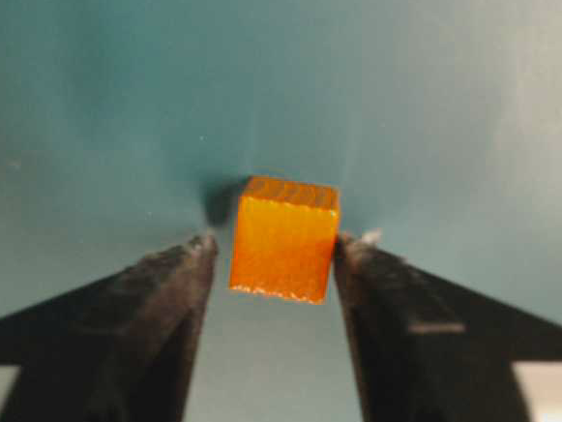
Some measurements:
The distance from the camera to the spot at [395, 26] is 14.0 centimeters.
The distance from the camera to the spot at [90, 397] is 7.8 centimeters.
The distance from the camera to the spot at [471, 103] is 14.4 centimeters.
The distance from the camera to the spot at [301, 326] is 16.9 centimeters.
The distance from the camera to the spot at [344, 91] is 14.6 centimeters.
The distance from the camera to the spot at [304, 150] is 15.1 centimeters.
